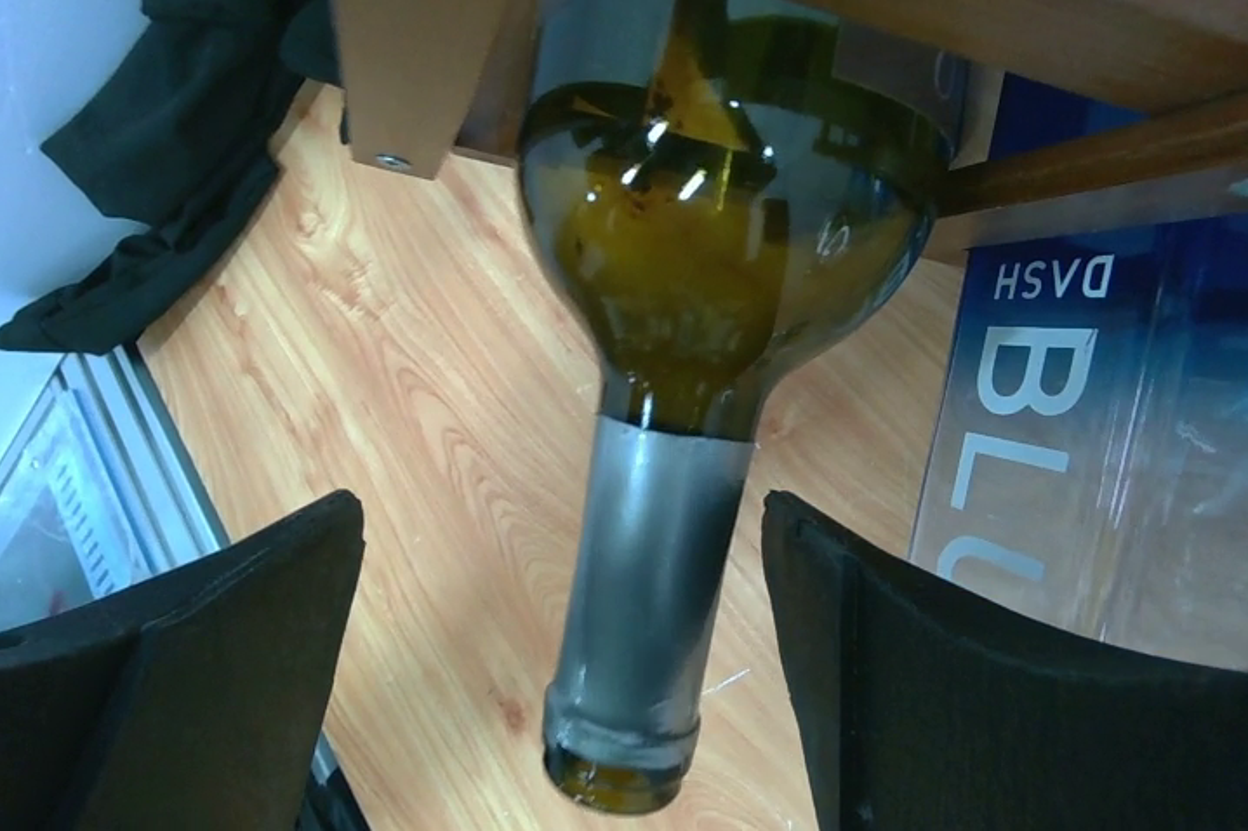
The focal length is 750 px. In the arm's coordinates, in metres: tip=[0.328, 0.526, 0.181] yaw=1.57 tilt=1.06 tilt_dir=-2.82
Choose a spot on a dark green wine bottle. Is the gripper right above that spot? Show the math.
Dark green wine bottle: pixel (722, 223)
Where the gripper would land: (776, 498)
Error right in the picture ≈ 0.043 m (measured in the arm's xy plane; from this camera angle, the point appears left of the landing spot)
Error up in the picture ≈ 0.043 m
Picture right, in the arm's axes = (cos(yaw), sin(yaw)) = (cos(1.57), sin(1.57)) = (0.001, 1.000)
Picture up, in the arm's axes = (-sin(yaw), cos(yaw)) = (-1.000, 0.001)
Move = error right · picture right + error up · picture up = 0.043 · (0.001, 1.000) + 0.043 · (-1.000, 0.001) = (-0.043, 0.043) m
Goal = tip + move = (0.328, 0.526) + (-0.043, 0.043) = (0.285, 0.569) m
Distance to move = √((-0.043)² + 0.043²) = 0.061 m
Lined up (within 0.02 m)? 0.061 ≥ 0.02, so no
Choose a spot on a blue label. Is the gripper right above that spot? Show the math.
Blue label: pixel (1078, 432)
Where the gripper would land: (776, 498)
Error right in the picture ≈ 0.091 m
Error up in the picture ≈ 0.015 m
Picture right, in the arm's axes = (cos(yaw), sin(yaw)) = (cos(1.57), sin(1.57)) = (0.001, 1.000)
Picture up, in the arm's axes = (-sin(yaw), cos(yaw)) = (-1.000, 0.001)
Move = error right · picture right + error up · picture up = 0.091 · (0.001, 1.000) + 0.015 · (-1.000, 0.001) = (-0.015, 0.091) m
Goal = tip + move = (0.328, 0.526) + (-0.015, 0.091) = (0.313, 0.617) m
Distance to move = √((-0.015)² + 0.091²) = 0.092 m
Lined up (within 0.02 m)? 0.092 ≥ 0.02, so no
